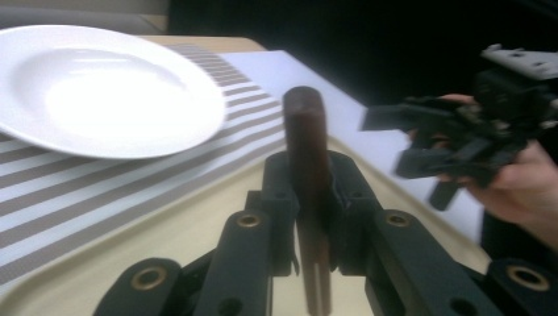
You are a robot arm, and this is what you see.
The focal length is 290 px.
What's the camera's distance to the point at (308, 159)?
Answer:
The point at (308, 159) sits about 7.4cm away.
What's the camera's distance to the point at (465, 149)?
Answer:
The point at (465, 149) sits about 22.5cm away.
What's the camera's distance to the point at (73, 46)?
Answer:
The point at (73, 46) sits about 29.5cm away.
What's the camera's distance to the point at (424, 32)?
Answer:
The point at (424, 32) sits about 58.5cm away.
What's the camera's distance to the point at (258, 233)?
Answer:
The point at (258, 233) sits about 6.3cm away.
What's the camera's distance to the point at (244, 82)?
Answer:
The point at (244, 82) sits about 45.3cm away.
